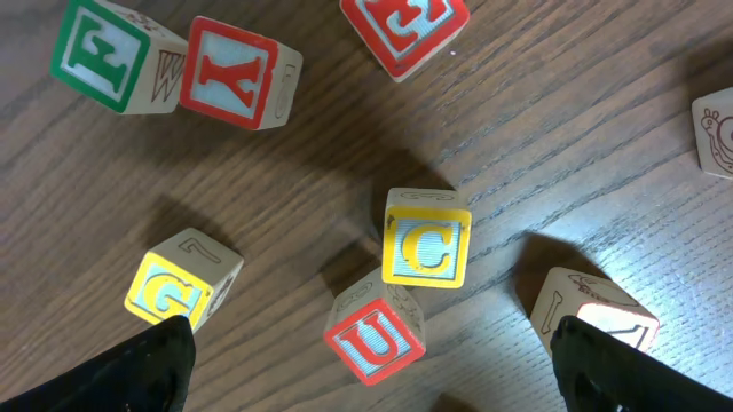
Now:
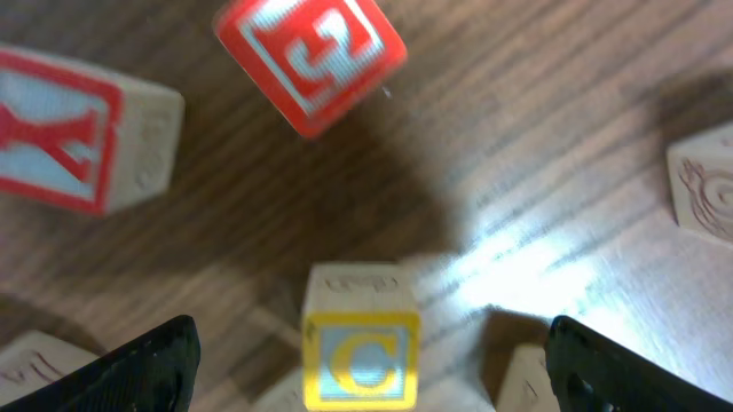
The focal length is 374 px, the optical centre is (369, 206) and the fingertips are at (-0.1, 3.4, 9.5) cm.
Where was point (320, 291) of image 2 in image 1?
[396, 198]
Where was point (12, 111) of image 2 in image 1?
[210, 59]
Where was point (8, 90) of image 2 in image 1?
[208, 45]
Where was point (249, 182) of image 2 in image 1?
[345, 121]
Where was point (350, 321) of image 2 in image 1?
[418, 215]
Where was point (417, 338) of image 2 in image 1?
[467, 233]
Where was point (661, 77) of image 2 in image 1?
[689, 38]
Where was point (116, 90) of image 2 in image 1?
[274, 45]
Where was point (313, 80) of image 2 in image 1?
[402, 37]
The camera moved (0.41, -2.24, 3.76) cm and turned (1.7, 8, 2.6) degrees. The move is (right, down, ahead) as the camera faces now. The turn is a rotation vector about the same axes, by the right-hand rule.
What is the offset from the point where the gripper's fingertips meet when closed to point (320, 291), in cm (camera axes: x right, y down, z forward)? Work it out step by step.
Same point in image 1: (396, 198)
Lens distortion: small
Without the rotation = (396, 198) rotated by (-1.7, -8, -2.6) degrees = (344, 209)
Parallax in y = 209 − 291 = -82 px
Pixels from centre = 209 − 206 = 3 px
Depth = (focal length × move down − pixels from centre × move ahead) / parallax = (374 × (-2.24) − 3 × 3.76) / (-82) = (-837.76 − 11.28) / (-82) = -849.04 / (-82) = 10.4 cm
Right of the camera = (x − centre x) × depth / focal length = (320 − 369) × 10.4 / 374 = -1.4 cm
Down from the camera = (y − centre y) × depth / focal length = (291 − 206) × 10.4 / 374 = 2.4 cm
From the fingertips = (right, down, depth) − fingertips = (-1.4, 2.4, 10.4) − (-0.1, 3.4, 9.5) = (-1.3, -1.0, 0.9) cm
Would closing now pinch that exact spot? maybe
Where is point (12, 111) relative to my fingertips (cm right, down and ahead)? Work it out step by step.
Same point in image 1: (210, 59)
Lens distortion: small
Without the rotation = (210, 59) rotated by (-1.7, -8, -2.6) degrees = (139, 70)
Parallax in x = 139 − 12 = 127 px
Pixels from centre = 139 − 369 = -230 px
Depth = (focal length × move right − pixels from centre × move ahead) / parallax = (374 × 0.41 − (-230) × 3.76) / 127 = (153.34 − (-864.8)) / 127 = 1018.14 / 127 = 8.0 cm
Right of the camera = (x − centre x) × depth / focal length = (12 − 369) × 8.0 / 374 = -7.6 cm
Down from the camera = (y − centre y) × depth / focal length = (111 − 206) × 8.0 / 374 = -2.0 cm
From the fingertips = (right, down, depth) − fingertips = (-7.6, -2.0, 8.0) − (-0.1, 3.4, 9.5) = (-7.5, -5.4, -1.5) cm
Would closing now pinch that exact spot? no
